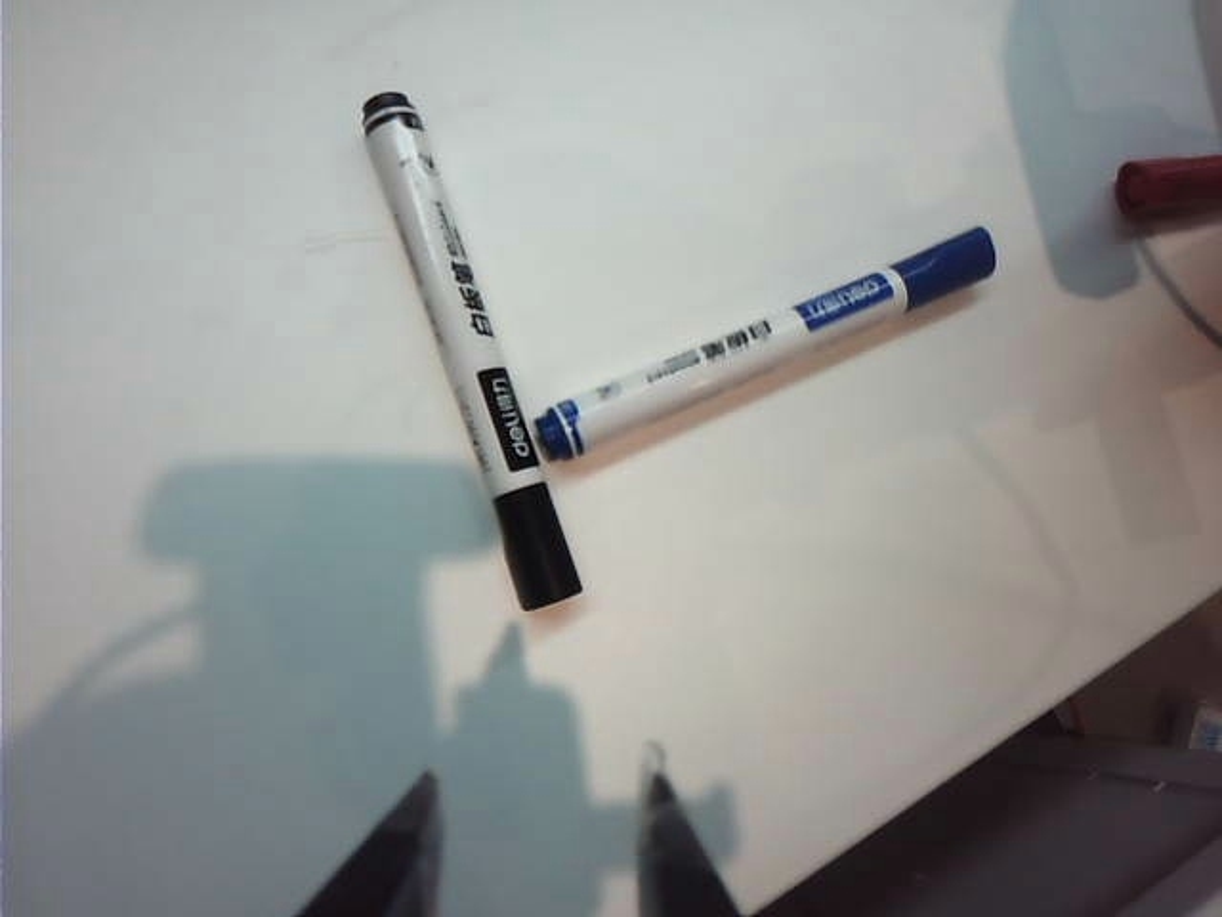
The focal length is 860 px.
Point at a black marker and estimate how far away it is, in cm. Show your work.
Location: (537, 549)
Edge pixels: (383, 94), (553, 600)
Span in the image = √((553 - 383)² + (600 - 94)²) = 534 px
Actual span ≈ 14.3 cm
Distance = focal length · actual span / span in the image = 860 · 14.3 / 534 = 23.0 cm
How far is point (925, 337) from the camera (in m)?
0.263
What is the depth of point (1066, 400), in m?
0.267
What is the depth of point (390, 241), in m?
0.243
